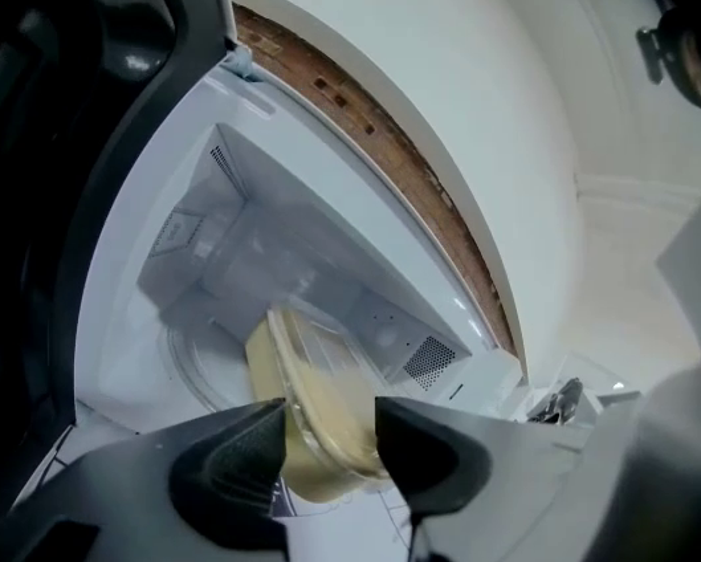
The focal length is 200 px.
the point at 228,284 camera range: 12.2 in
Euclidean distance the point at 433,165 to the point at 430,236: 24.5 in
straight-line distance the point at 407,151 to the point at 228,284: 26.0 in
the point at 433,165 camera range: 23.3 in
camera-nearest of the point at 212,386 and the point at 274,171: The point at 274,171
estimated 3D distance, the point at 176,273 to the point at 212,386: 6.8 in
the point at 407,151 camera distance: 23.9 in
